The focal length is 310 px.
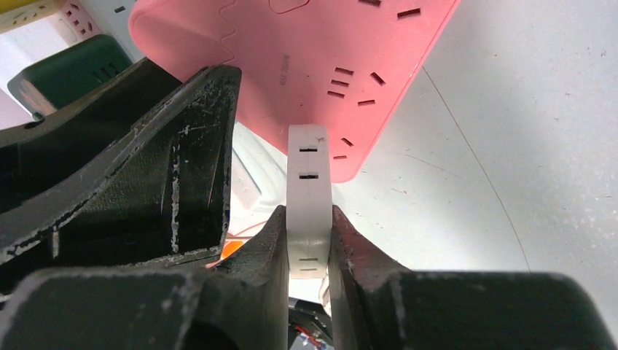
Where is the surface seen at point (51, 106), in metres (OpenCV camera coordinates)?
(-0.154, -0.041, 0.183)

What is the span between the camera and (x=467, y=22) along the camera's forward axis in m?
0.13

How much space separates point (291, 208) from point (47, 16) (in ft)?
0.82

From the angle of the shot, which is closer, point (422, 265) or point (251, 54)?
point (251, 54)

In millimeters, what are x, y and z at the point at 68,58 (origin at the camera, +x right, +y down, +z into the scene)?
(-148, -71, 188)

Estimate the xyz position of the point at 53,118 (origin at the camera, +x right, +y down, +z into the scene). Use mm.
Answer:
(-119, -27, 143)

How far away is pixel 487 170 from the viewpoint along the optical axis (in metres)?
0.17

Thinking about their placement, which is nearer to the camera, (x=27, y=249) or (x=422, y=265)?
(x=27, y=249)

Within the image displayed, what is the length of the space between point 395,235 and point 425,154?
0.09m

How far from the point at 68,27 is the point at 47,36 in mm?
124

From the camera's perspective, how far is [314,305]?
50.9cm

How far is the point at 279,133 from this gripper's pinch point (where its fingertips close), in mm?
42

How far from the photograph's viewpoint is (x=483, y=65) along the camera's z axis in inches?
5.35

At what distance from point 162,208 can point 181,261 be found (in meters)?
0.02

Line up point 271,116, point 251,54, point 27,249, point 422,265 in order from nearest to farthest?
1. point 27,249
2. point 251,54
3. point 271,116
4. point 422,265

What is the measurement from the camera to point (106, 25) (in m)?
0.20

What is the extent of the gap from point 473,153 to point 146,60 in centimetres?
17.2

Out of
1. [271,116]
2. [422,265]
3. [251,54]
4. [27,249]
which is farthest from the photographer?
[422,265]

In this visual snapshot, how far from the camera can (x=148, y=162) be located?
116 mm

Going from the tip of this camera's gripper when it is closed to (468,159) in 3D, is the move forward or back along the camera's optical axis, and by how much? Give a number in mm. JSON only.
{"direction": "forward", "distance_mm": 22}

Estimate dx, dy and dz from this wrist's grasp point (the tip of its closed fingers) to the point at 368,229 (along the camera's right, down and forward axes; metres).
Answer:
(0.049, 0.028, 0.115)

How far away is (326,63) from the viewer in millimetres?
125

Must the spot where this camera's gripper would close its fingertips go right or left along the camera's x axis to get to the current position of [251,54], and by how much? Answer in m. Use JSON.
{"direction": "left", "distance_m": 0.024}

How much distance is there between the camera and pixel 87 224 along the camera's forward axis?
0.11m

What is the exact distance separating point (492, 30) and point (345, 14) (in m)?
0.06

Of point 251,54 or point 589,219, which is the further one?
point 589,219

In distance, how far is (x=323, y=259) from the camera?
129 millimetres
